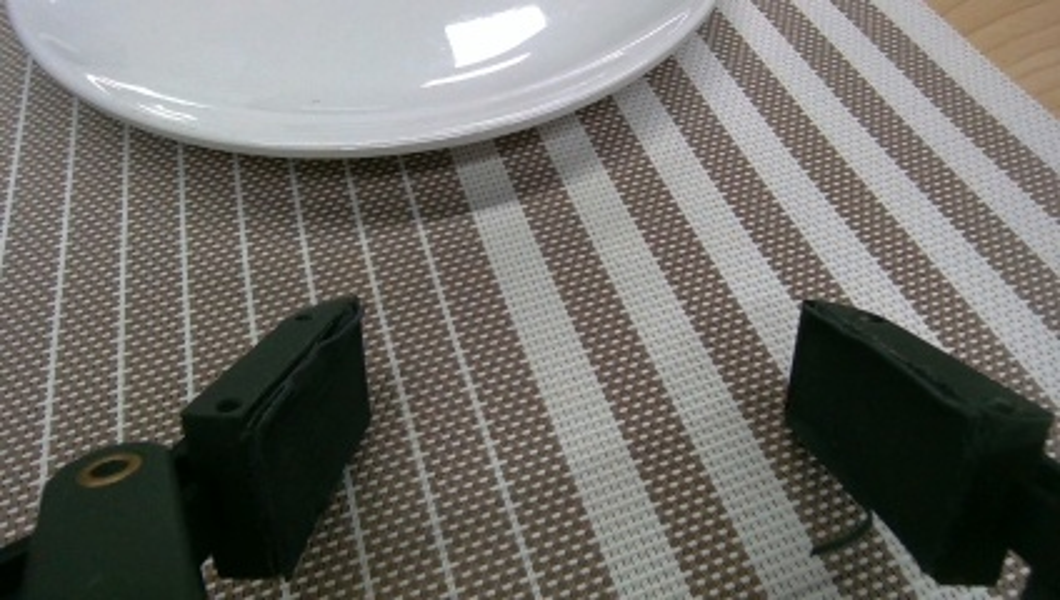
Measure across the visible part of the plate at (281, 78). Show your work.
Actual size ≈ 12.7 cm
Edge pixels: (56, 78), (633, 78)
Size in the image = 633 - 56 = 577 px
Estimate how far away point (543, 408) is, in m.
0.10
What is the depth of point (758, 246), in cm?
11.9
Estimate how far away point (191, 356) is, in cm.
10.7
